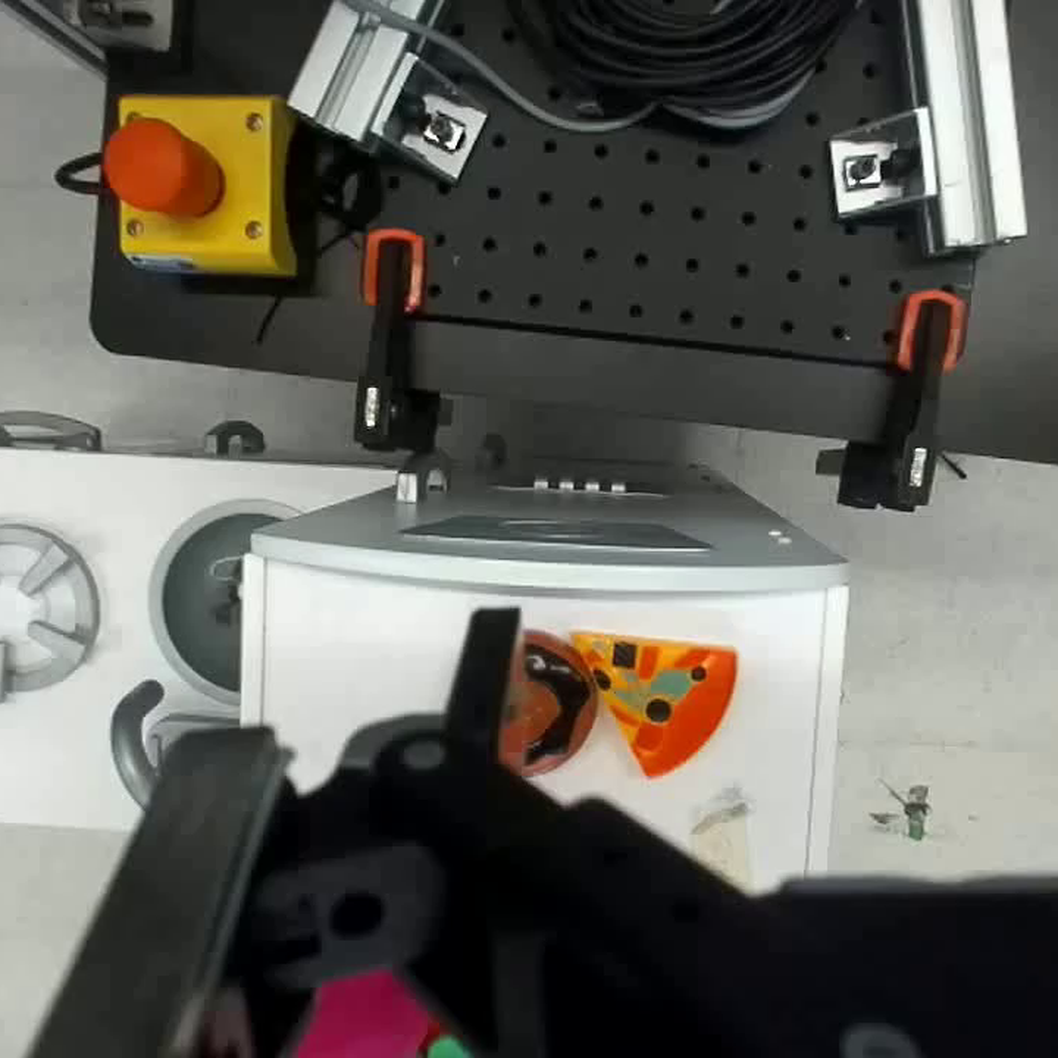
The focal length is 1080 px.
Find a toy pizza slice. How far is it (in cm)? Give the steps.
Position in the image: (663, 681)
Endpoints: (641, 768), (655, 639)
Apparent span = sqrt((655 - 641)**2 + (768 - 639)**2) = 130 px
True span ~ 5.5 cm
Depth = focal length * true span / apparent span = 1080 * 5.5 / 130 = 45.7 cm
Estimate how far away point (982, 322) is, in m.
0.546
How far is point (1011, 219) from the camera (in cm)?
49.3
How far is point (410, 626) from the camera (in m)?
0.464
